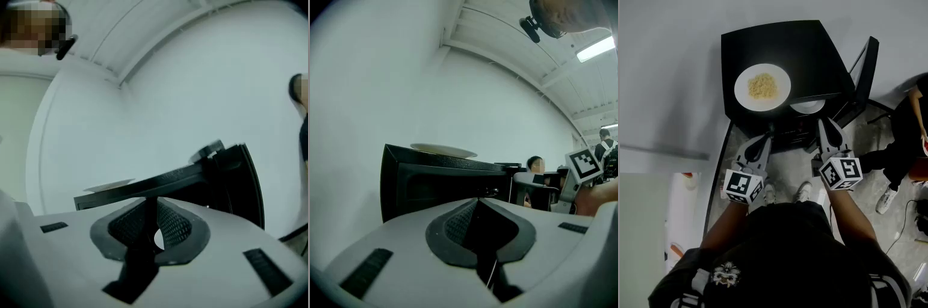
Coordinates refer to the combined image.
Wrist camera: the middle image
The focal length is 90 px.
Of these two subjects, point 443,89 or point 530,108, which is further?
point 530,108

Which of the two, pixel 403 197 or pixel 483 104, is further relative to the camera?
pixel 483 104

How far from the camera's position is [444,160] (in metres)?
0.155

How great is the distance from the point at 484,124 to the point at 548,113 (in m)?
1.619

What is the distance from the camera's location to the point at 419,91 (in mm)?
822

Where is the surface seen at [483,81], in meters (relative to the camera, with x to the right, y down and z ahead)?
(0.240, -1.005, 1.033)

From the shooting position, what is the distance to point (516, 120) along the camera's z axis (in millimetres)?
1098

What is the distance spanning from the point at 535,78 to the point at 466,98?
5.010ft

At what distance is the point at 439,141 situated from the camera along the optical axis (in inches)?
34.83

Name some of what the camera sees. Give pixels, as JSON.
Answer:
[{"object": "fridge", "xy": [435, 180]}]

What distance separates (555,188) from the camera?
0.371 feet

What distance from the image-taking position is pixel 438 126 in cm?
88.6

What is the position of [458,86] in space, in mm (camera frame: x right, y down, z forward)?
(-90, -805, 952)

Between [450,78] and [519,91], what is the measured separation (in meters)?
1.125

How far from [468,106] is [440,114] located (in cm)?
32.6

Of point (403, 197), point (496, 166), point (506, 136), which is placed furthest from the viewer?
point (506, 136)

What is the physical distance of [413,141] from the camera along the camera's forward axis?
815 millimetres

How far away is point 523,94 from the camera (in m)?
1.178
